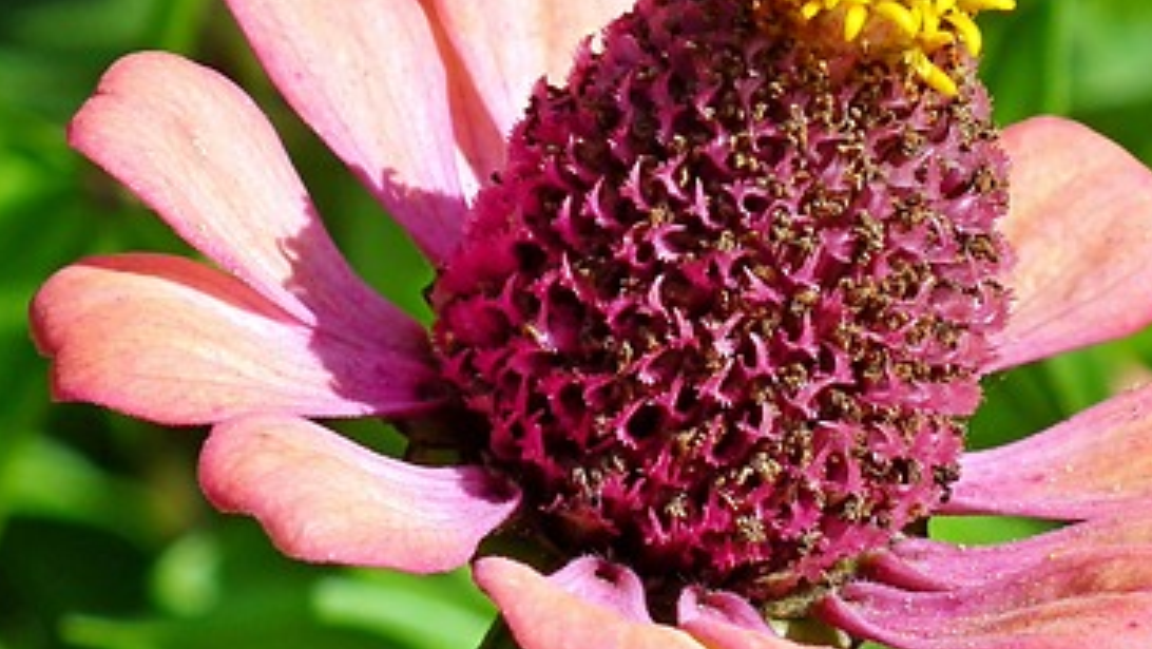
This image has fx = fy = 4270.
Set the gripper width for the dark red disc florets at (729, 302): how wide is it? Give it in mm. Around 27 mm
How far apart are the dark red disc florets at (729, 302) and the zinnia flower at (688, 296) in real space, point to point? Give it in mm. Around 2 mm
